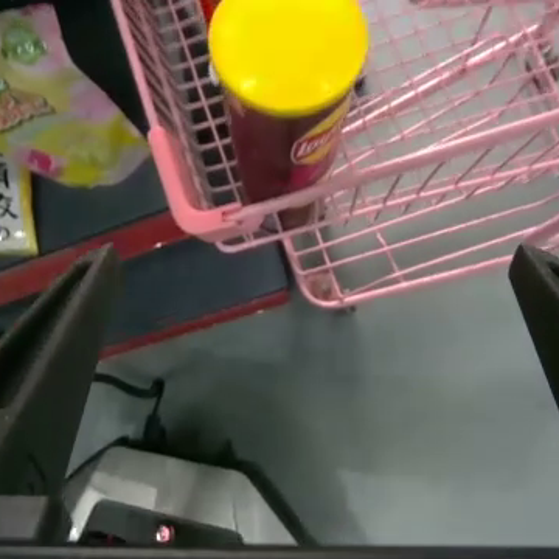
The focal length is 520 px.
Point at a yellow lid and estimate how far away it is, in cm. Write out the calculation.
Location: (286, 44)
Edge pixels: (211, 58), (364, 58)
Span in the image = 364 - 211 = 153 px
Physical span: about 6.6 cm
Distance from the camera = focal length * physical span / span in the image = 520 * 6.6 / 153 = 22.4 cm
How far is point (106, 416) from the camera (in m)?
1.108
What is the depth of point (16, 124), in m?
0.486
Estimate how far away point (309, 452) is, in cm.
102.0
